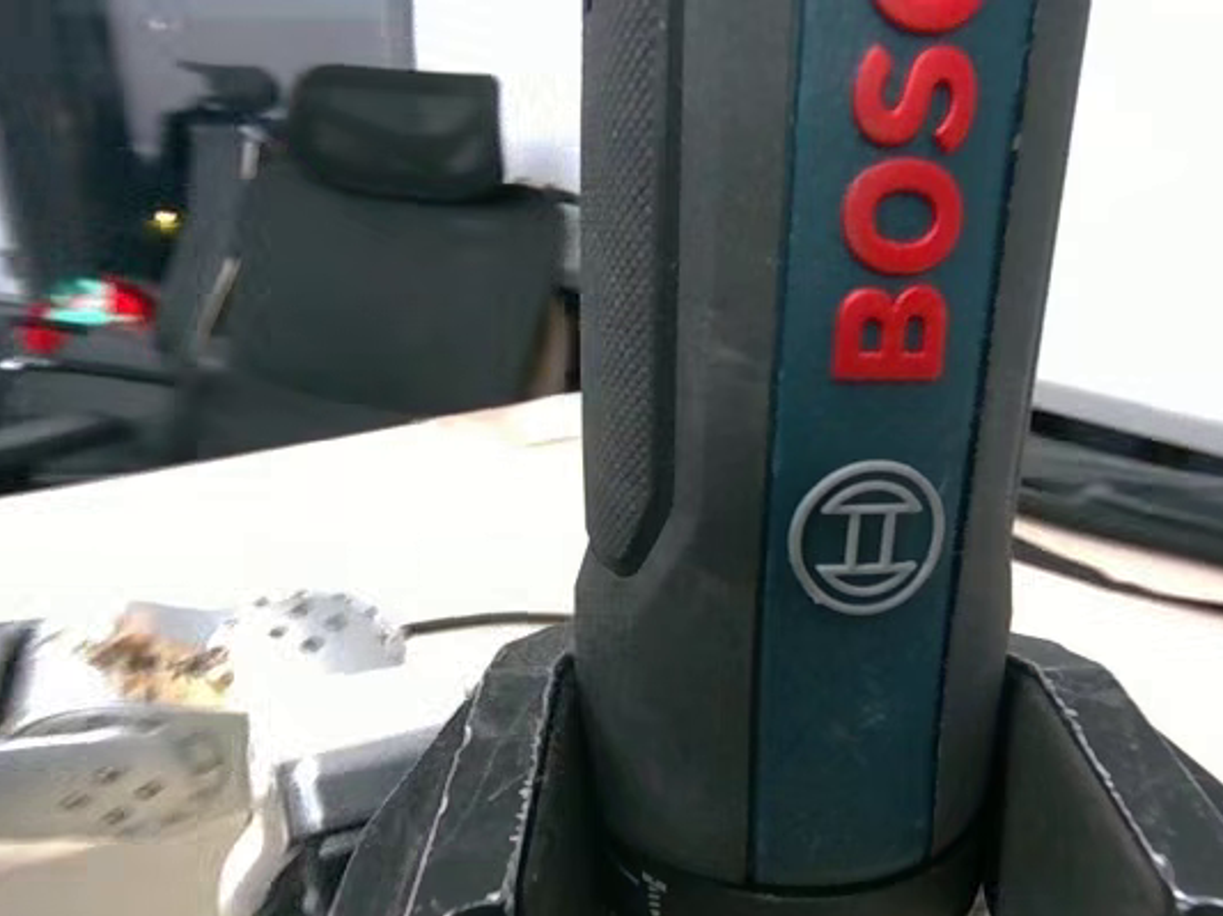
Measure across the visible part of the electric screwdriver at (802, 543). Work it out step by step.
Physical size ≈ 3.2 cm
Opposite edges: (590, 540), (1007, 546)
Size in pixels = √((1007 - 590)² + (546 - 540)²) = 417 px
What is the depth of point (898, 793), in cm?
7.1
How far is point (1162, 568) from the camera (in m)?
0.549
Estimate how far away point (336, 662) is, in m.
0.249
